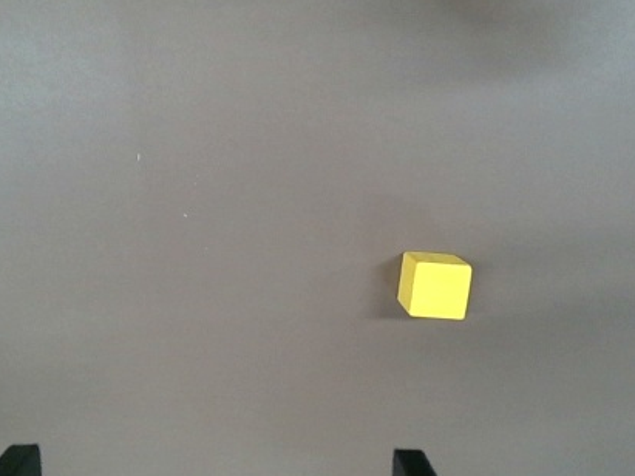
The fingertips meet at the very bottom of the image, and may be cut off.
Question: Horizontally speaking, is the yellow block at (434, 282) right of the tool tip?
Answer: yes

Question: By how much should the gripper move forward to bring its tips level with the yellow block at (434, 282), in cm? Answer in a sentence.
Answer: For the fingertips to be even with the yellow block at (434, 282), the arm must advance 35.1 cm.

